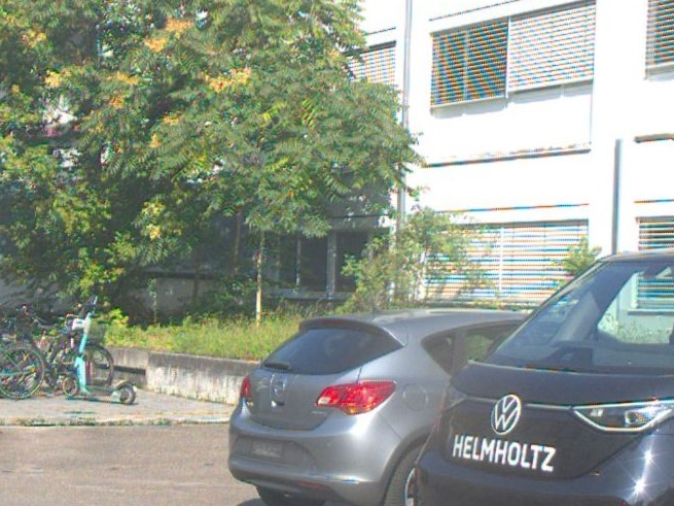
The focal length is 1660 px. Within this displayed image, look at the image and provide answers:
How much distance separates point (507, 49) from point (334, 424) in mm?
16373

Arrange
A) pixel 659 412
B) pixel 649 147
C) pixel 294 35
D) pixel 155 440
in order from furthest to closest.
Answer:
1. pixel 294 35
2. pixel 649 147
3. pixel 155 440
4. pixel 659 412

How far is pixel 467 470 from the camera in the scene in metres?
8.63

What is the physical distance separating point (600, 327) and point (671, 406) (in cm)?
122

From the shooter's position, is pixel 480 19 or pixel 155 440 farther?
pixel 480 19

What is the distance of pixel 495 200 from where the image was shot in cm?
2646

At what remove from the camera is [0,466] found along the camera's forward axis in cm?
1499

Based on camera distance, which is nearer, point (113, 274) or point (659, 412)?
point (659, 412)

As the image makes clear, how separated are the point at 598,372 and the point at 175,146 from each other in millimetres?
16997

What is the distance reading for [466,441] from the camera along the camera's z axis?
887 cm

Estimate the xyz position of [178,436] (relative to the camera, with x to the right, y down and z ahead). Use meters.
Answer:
(-1.74, 1.91, 18.14)

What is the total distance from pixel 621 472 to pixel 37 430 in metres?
11.5

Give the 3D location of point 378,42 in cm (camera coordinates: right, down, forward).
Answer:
(71, -352, 2952)

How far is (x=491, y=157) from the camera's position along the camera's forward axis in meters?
26.6

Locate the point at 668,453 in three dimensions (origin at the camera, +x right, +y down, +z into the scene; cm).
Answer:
(158, 92, 801)

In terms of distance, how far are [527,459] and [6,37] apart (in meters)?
18.5

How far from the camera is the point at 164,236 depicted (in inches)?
1029

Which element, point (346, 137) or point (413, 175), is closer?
point (346, 137)

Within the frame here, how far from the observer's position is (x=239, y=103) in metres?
25.2

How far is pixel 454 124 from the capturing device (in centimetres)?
2781

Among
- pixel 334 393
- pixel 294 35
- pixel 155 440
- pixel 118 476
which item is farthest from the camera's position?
pixel 294 35

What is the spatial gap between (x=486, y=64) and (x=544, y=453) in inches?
841

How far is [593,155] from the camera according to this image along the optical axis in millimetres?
24458
